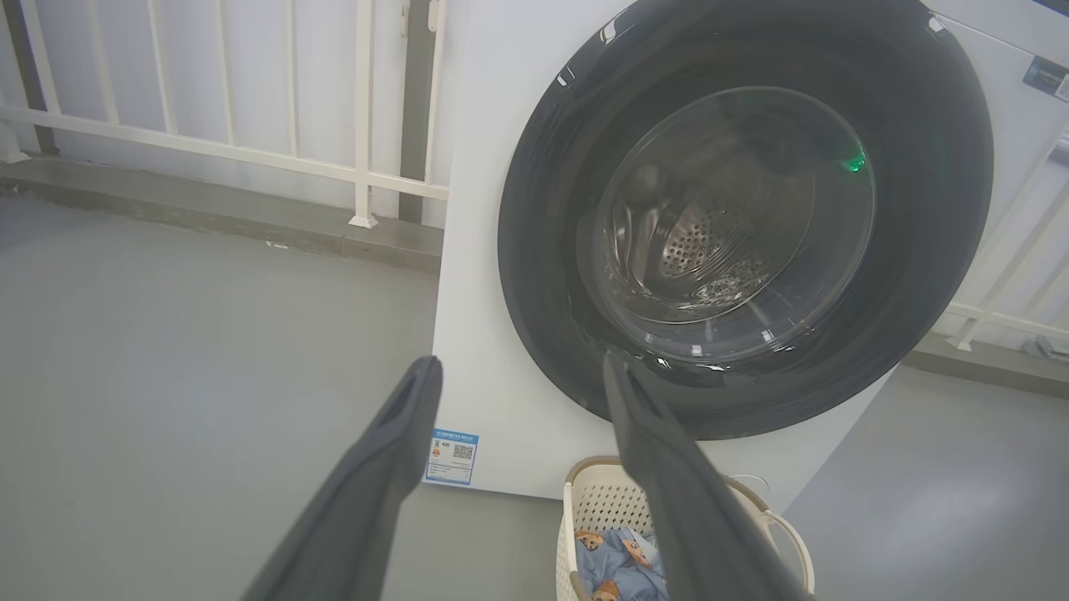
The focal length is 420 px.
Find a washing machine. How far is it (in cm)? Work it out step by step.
Location: (740, 159)
Edge pixels: (446, 228), (971, 258)
Span in pixels = √((971 - 446)² + (258 - 228)²) = 526 px
Physical span ≈ 50.9 cm
Distance = focal length × physical span / span in pixels = 420 × 50.9 / 526 = 40.6 cm
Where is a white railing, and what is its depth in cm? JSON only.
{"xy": [362, 180], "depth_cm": 113.3}
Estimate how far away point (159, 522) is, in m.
0.479
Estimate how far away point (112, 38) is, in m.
0.948
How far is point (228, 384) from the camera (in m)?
0.686
